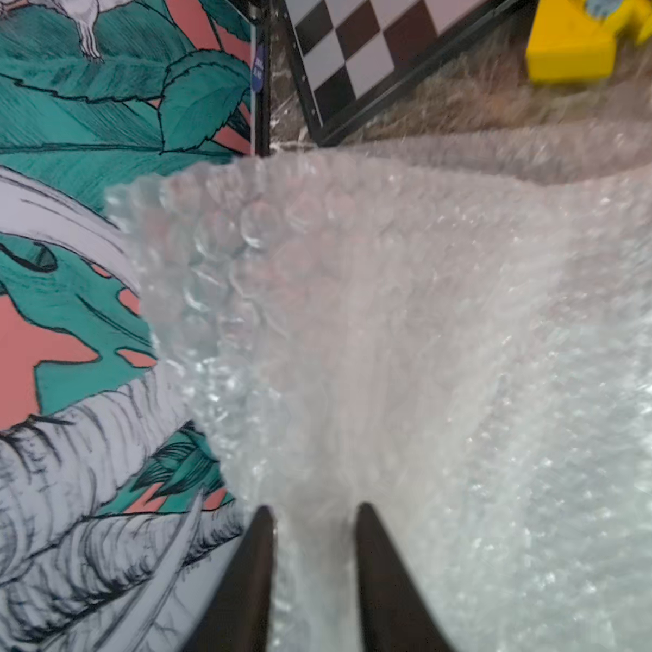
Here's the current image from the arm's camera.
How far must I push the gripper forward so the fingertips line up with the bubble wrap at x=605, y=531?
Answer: Approximately 64 millimetres
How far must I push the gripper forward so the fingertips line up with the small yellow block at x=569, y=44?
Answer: Approximately 183 millimetres
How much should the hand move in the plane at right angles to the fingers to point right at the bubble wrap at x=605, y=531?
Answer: 157 millimetres to the right / 97 millimetres down
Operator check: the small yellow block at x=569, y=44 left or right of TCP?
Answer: Right
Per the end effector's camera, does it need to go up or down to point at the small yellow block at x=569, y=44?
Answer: Up
